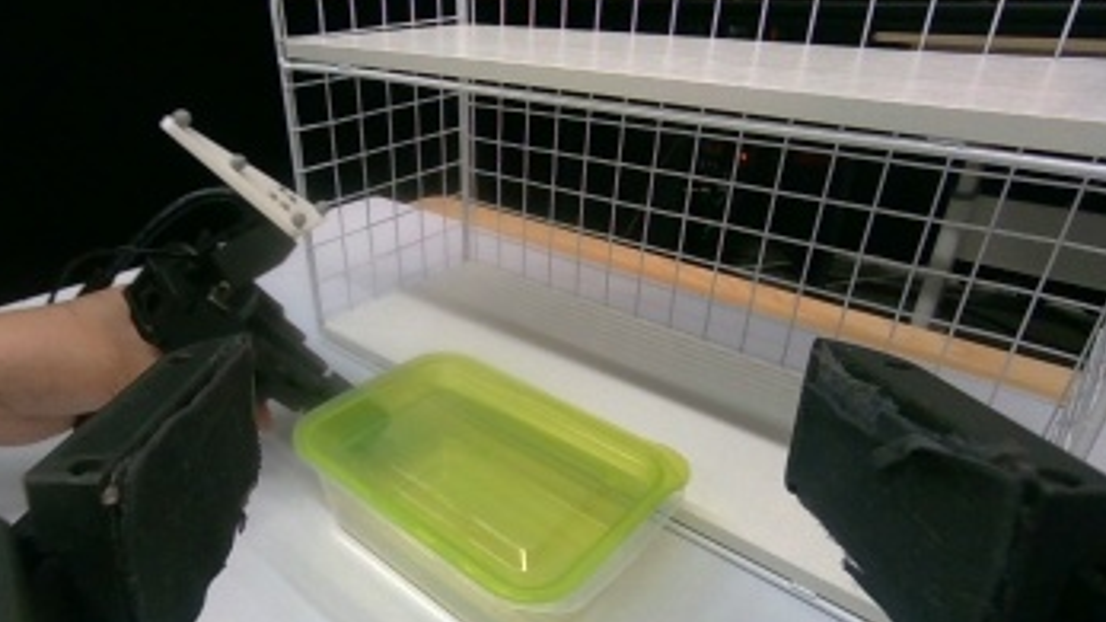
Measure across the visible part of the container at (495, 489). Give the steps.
Physical size ≈ 10.8 cm
Edges: (404, 572), (543, 393)
Apparent size = √((543 - 404)² + (572 - 393)²) = 227 px
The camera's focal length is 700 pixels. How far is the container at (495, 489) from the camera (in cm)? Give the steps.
Distance from the camera = focal length × physical size / apparent size = 700 × 10.8 / 227 = 33.3 cm
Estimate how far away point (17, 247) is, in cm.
71.8
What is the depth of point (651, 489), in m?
0.28
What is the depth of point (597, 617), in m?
0.29
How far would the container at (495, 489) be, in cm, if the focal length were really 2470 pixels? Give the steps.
Distance from the camera = focal length × physical size / apparent size = 2470 × 10.8 / 227 = 117.5 cm
